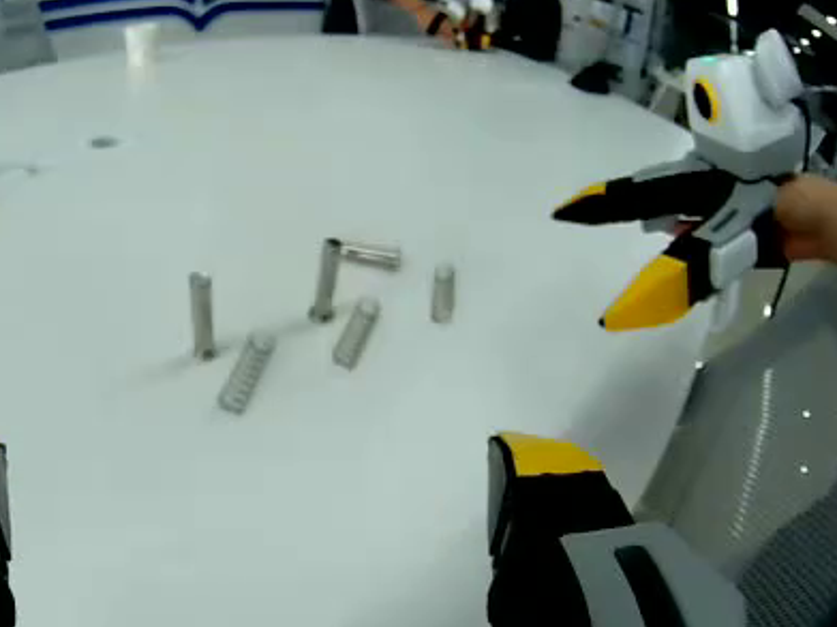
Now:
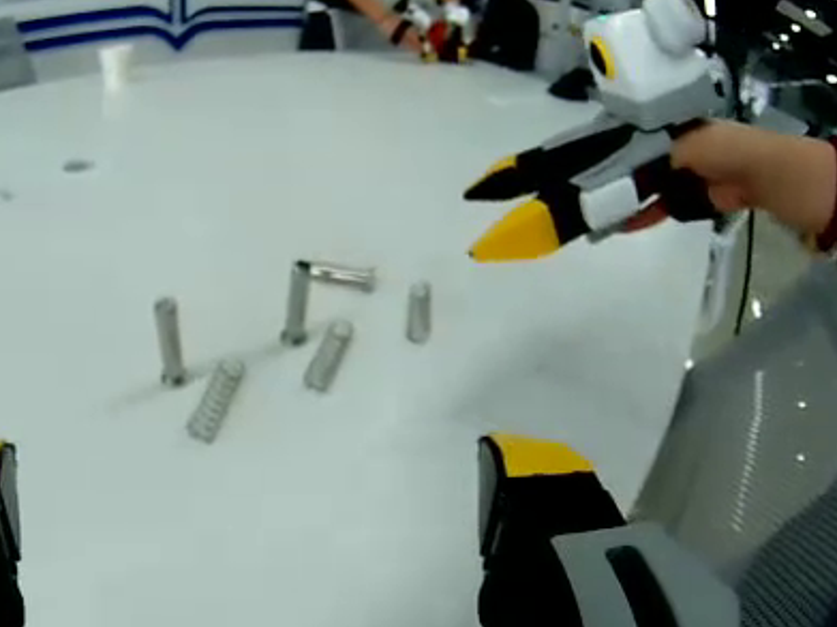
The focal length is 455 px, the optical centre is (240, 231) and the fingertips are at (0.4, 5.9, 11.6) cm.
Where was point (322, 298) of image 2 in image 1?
[350, 276]
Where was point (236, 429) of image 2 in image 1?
[265, 402]
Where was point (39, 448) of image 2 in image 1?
[60, 424]
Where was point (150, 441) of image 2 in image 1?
[178, 415]
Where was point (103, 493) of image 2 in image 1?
[130, 465]
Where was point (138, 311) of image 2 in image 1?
[167, 286]
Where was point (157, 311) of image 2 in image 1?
[191, 285]
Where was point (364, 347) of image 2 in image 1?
[390, 325]
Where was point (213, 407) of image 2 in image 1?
[243, 380]
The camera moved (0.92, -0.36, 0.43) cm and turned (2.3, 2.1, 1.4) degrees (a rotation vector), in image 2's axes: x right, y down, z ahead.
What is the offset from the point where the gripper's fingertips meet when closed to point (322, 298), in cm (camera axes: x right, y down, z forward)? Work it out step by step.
Same point in image 1: (350, 276)
Lens distortion: too large to triangulate
Estimated depth ≈ 32.4 cm
Right of the camera = (x - centre x) · depth / focal length = (322 - 240) · 32.4 / 455 = 5.8 cm
Down from the camera = (y - centre y) · depth / focal length = (298 - 231) · 32.4 / 455 = 4.8 cm
Offset = (right, down, depth) - fingertips = (5.8, 4.8, 32.4) - (0.4, 5.9, 11.6) = (5.4, -1.1, 20.8) cm
Between the fingers? no
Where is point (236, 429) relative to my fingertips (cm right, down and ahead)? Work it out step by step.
Same point in image 1: (265, 402)
Lens distortion: too large to triangulate
Estimated depth ≈ 22.8 cm
Right of the camera ≈ -0.2 cm
Down from the camera ≈ 10.6 cm
Offset = (right, down, depth) - fingertips = (-0.2, 10.6, 22.8) - (0.4, 5.9, 11.6) = (-0.6, 4.7, 11.2) cm
Between the fingers? no
